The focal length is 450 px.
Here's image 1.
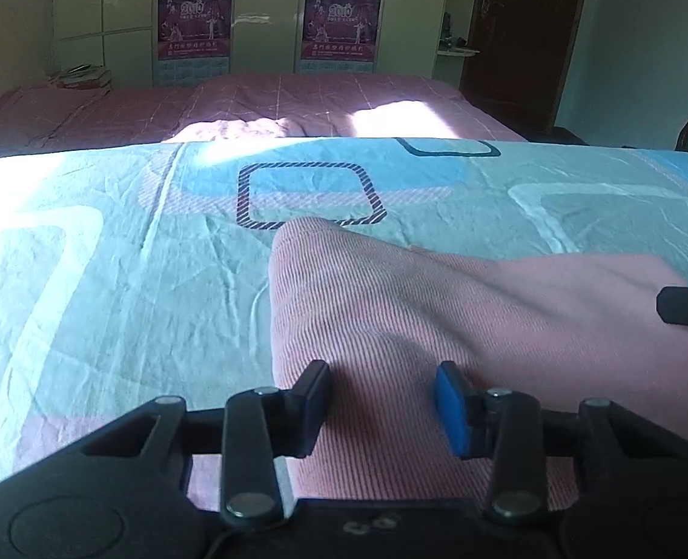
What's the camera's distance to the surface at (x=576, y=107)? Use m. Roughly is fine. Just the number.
2.9
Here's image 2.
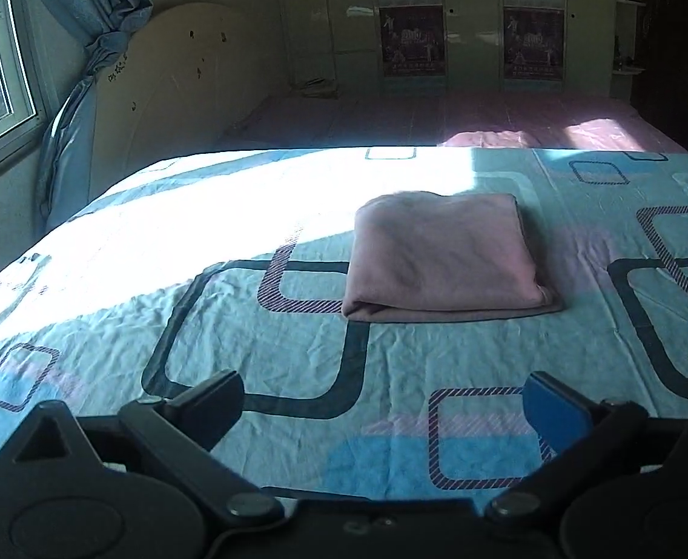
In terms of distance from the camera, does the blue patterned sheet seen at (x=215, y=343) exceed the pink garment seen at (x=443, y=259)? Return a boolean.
false
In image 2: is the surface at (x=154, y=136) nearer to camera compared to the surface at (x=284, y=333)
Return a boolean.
false
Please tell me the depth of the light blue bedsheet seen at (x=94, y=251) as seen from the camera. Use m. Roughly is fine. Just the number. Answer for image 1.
0.3
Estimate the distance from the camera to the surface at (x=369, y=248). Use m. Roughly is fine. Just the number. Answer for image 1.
0.2
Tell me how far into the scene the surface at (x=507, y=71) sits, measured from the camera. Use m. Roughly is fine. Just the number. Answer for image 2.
2.5
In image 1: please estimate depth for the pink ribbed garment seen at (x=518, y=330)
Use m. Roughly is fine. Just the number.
0.2
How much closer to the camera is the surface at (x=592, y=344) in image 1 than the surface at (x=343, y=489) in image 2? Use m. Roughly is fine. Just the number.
0.2
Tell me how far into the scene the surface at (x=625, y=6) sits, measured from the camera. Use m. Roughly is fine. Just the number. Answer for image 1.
2.2
